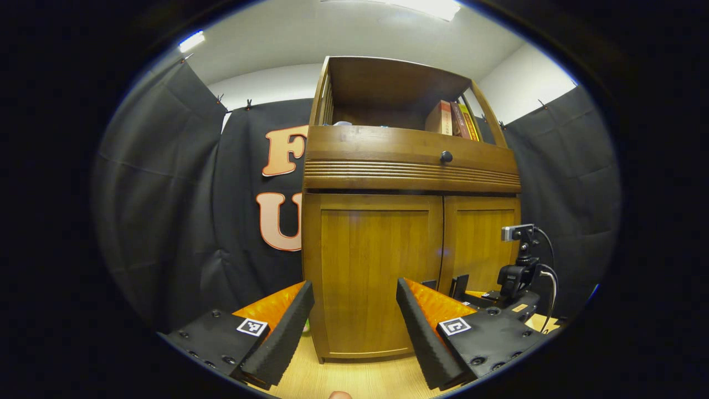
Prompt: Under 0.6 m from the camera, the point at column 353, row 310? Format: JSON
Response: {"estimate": true}

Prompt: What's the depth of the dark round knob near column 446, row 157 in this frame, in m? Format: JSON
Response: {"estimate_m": 0.311}

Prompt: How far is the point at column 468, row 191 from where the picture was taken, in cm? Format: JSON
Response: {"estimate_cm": 32.2}

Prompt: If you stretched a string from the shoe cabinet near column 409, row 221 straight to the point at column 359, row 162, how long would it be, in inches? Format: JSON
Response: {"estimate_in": 6.2}

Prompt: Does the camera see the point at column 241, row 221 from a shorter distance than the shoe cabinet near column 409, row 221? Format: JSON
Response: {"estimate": false}

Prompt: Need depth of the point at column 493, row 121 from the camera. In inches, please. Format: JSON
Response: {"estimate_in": 15.6}

